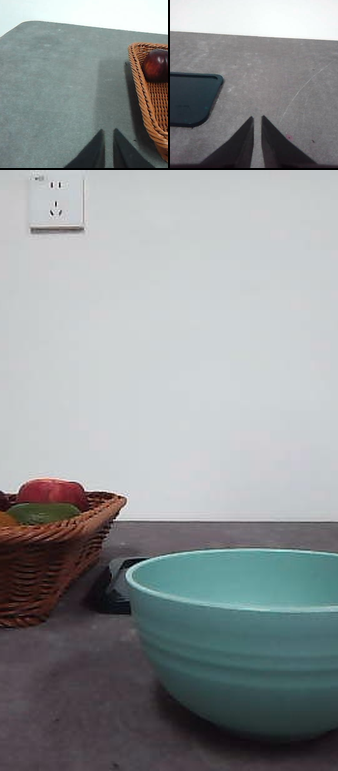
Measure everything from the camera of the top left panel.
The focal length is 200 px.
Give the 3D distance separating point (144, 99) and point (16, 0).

about 60.9 cm

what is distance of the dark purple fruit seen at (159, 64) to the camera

about 35.5 cm

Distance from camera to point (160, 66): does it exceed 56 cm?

no

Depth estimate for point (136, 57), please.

about 36.2 cm

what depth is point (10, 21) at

about 73.2 cm

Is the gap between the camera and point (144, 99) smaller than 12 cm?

no

